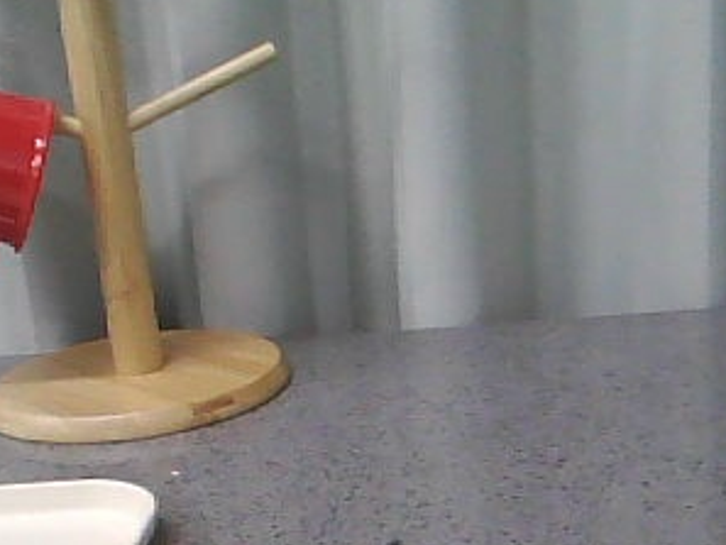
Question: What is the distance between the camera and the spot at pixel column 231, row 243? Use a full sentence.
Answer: The spot at pixel column 231, row 243 has a depth from the camera of 68.0 centimeters.

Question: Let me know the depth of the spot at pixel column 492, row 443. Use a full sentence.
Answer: The estimated depth of the spot at pixel column 492, row 443 from the camera is 50.0 centimeters.

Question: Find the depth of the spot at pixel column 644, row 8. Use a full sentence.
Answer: By my estimate, the spot at pixel column 644, row 8 is 64.5 centimeters from the camera.

